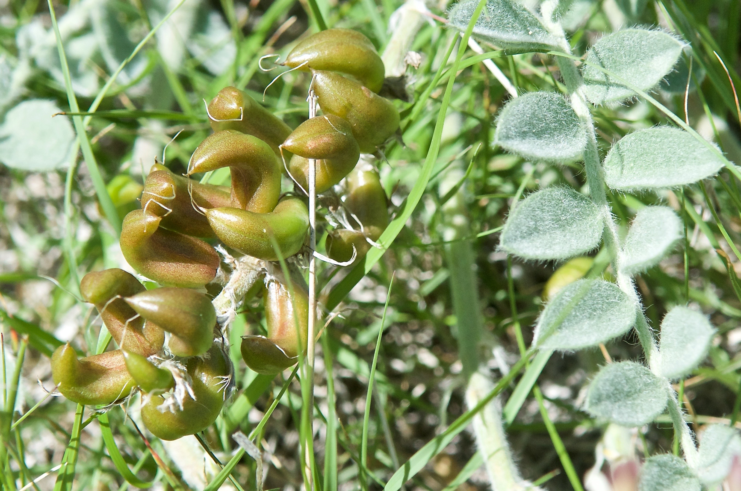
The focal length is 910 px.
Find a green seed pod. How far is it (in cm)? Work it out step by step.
Pixel: (279, 326)
Endpoints: (264, 373), (295, 275)
Span in the image = √((295 − 264)² + (373 − 275)²) = 103 px
Physical span ≈ 1.8 cm
Depth = focal length × physical span / span in the image = 910 × 1.8 / 103 = 15.9 cm
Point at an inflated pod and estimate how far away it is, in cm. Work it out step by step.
Pixel: (262, 228)
Endpoints: (211, 228), (308, 228)
Span in the image = 308 − 211 = 97 px
Physical span ≈ 1.6 cm
Depth = focal length × physical span / span in the image = 910 × 1.6 / 97 = 15.0 cm
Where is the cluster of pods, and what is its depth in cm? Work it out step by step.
Pixel: (236, 228)
Endpoints: (111, 403), (375, 53)
Span in the image = √((375 − 111)² + (403 − 53)²) = 438 px
Physical span ≈ 7.4 cm
Depth = focal length × physical span / span in the image = 910 × 7.4 / 438 = 15.4 cm
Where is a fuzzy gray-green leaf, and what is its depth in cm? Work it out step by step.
Pixel: (659, 159)
Endpoints: (604, 164), (716, 156)
Span in the image = √((716 − 604)² + (164 − 156)²) = 112 px
Physical span ≈ 1.9 cm
Depth = focal length × physical span / span in the image = 910 × 1.9 / 112 = 15.4 cm
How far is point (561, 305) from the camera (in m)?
0.14
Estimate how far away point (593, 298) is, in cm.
14.7
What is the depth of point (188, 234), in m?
0.16
